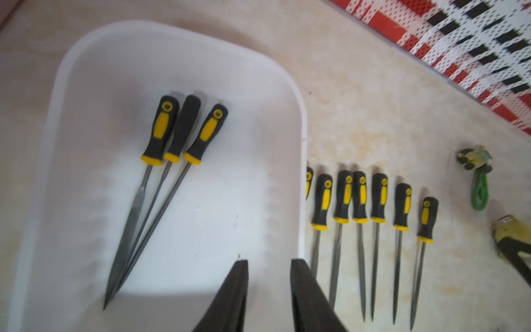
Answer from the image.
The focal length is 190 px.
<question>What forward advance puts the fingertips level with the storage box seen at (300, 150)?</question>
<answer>8.1cm</answer>
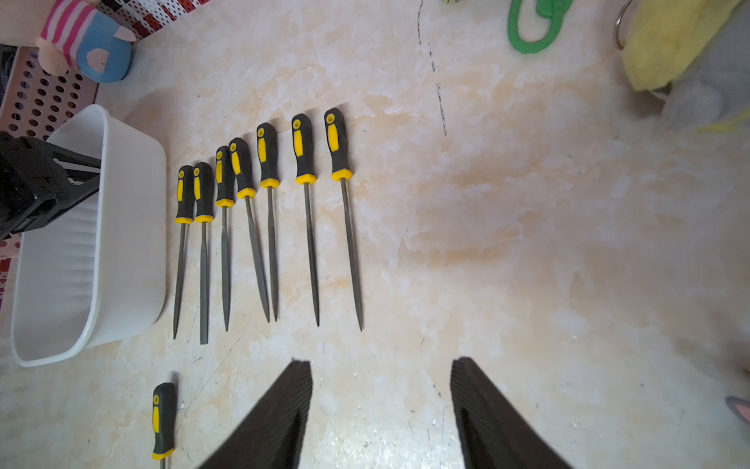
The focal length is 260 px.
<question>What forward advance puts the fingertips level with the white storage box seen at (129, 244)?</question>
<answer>16.6cm</answer>
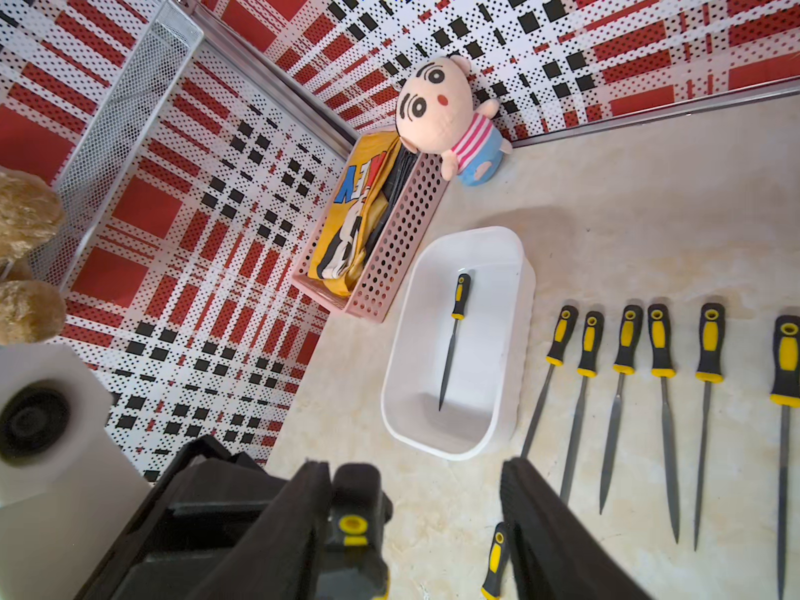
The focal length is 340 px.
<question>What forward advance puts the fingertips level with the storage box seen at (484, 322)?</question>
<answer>32.0cm</answer>
